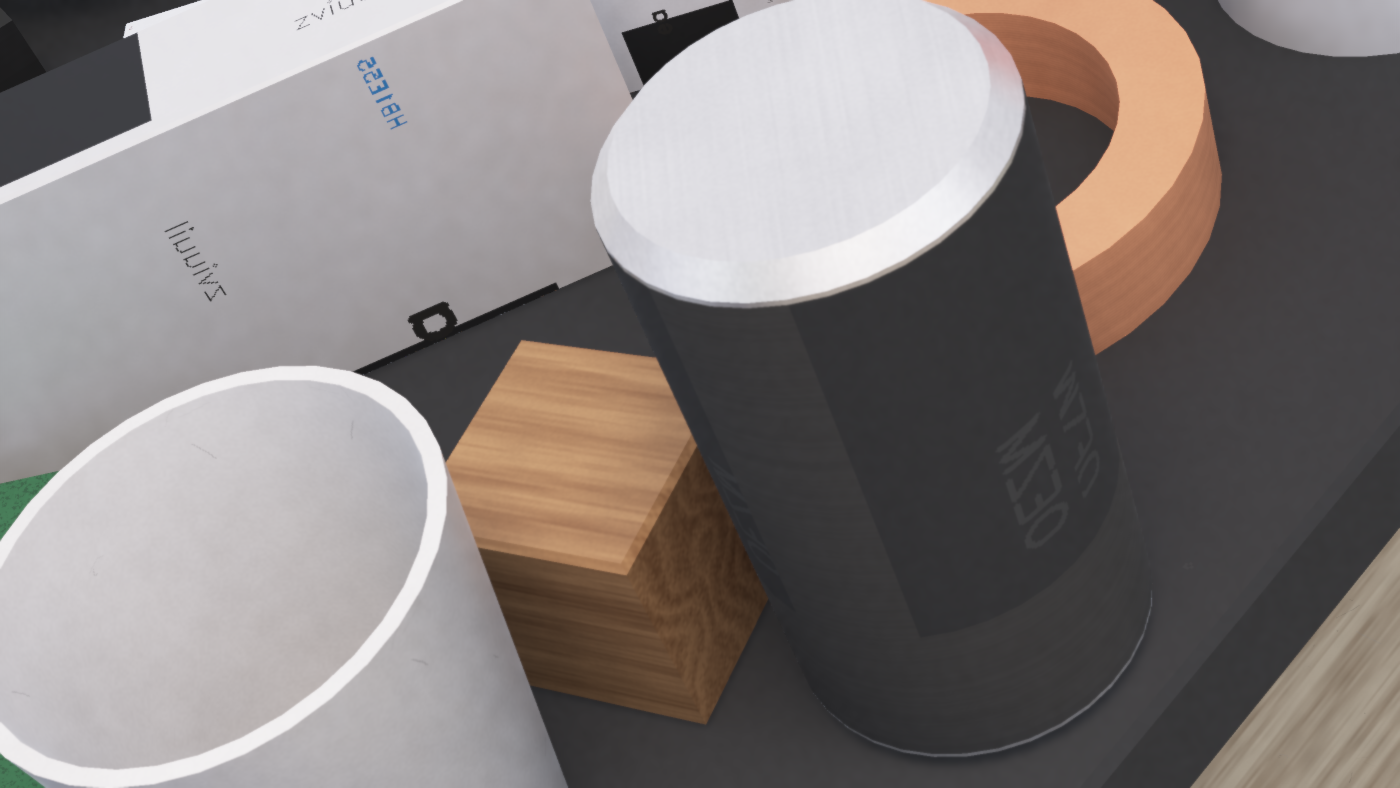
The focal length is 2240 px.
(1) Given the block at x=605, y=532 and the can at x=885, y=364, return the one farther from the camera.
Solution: The block.
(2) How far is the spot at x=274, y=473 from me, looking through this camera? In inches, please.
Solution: 15.0 inches.
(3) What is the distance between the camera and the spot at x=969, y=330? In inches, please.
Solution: 12.6 inches.
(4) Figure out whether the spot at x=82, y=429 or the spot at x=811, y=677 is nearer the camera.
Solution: The spot at x=811, y=677.
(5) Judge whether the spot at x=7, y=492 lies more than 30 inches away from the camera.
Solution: No.
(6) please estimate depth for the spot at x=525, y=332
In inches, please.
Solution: 19.8 inches.
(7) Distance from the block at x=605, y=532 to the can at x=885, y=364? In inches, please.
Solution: 3.4 inches.
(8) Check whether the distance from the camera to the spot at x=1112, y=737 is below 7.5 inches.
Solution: No.
